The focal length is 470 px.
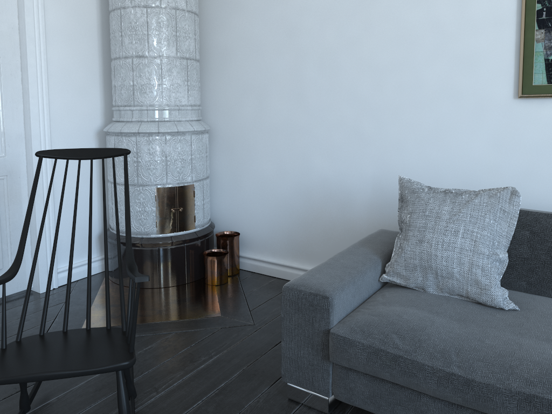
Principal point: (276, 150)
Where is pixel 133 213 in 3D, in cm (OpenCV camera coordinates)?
(-93, 41, 310)

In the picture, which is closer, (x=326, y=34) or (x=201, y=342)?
(x=201, y=342)

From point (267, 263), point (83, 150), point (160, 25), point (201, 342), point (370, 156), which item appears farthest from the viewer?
point (267, 263)

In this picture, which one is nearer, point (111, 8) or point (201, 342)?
point (201, 342)

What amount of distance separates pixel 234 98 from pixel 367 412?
2.18 m

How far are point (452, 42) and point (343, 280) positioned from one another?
1.44m

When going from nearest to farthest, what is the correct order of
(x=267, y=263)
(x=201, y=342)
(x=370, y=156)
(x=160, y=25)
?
(x=201, y=342) < (x=370, y=156) < (x=160, y=25) < (x=267, y=263)

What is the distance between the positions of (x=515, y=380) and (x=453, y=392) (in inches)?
7.5

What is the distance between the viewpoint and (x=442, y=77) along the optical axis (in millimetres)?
2587

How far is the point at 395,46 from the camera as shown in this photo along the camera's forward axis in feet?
8.91

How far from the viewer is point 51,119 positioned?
3081mm

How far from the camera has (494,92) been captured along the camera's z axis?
2.45 meters

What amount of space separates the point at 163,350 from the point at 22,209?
4.58 ft

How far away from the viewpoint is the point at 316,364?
5.94ft

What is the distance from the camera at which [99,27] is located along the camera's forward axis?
335cm

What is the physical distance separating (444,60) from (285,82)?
1.03 m

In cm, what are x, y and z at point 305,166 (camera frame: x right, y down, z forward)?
(20, 11, 311)

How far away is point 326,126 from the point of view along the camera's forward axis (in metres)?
3.01

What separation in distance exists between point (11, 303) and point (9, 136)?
1.02 metres

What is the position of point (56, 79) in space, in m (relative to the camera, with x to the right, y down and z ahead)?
(-1.43, -0.46, 3.10)

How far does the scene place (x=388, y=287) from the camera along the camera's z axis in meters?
2.14

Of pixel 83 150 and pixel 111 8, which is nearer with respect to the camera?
pixel 83 150

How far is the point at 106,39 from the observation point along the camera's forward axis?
11.1ft
